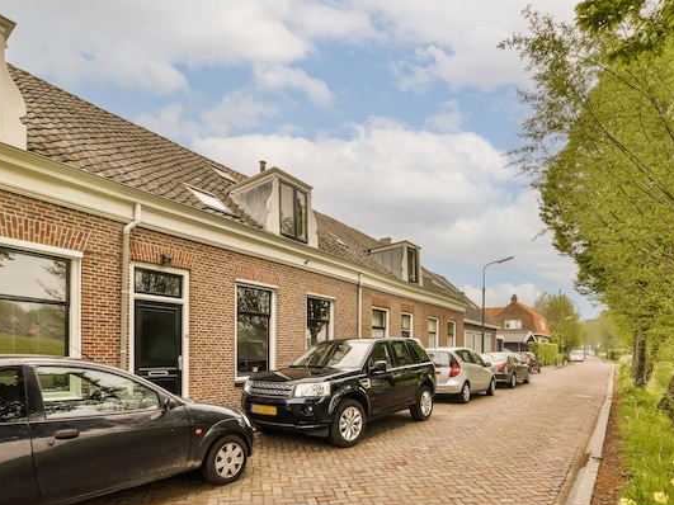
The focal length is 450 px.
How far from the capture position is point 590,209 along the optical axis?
661 cm

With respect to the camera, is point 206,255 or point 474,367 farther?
point 474,367

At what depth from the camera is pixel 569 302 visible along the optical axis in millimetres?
51722

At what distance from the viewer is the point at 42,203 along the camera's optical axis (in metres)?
6.74

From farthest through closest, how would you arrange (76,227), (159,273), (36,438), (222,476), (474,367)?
(474,367), (159,273), (76,227), (222,476), (36,438)

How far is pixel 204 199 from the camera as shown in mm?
10346

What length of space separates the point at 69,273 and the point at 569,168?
8.48 m

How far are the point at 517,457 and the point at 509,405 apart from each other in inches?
236

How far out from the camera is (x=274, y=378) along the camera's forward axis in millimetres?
7398

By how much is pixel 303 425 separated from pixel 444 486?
2.32 meters

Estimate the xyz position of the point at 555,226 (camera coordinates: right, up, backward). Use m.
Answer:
(6.24, 0.74, -12.64)

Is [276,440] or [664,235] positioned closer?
[664,235]

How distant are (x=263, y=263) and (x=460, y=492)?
6.97 meters

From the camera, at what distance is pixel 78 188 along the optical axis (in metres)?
7.14

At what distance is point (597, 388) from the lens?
18.2 m

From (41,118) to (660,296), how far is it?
10.3m

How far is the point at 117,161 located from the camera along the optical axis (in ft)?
28.7

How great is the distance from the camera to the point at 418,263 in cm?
2015

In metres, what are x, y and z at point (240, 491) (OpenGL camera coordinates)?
(-1.11, -2.76, -5.16)

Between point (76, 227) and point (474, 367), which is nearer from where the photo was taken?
point (76, 227)

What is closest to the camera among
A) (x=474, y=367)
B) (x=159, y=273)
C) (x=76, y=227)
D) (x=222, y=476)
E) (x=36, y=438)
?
(x=36, y=438)

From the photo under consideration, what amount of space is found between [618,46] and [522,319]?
53.5 metres

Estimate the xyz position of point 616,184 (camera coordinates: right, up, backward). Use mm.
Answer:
(3719, 903, -5881)
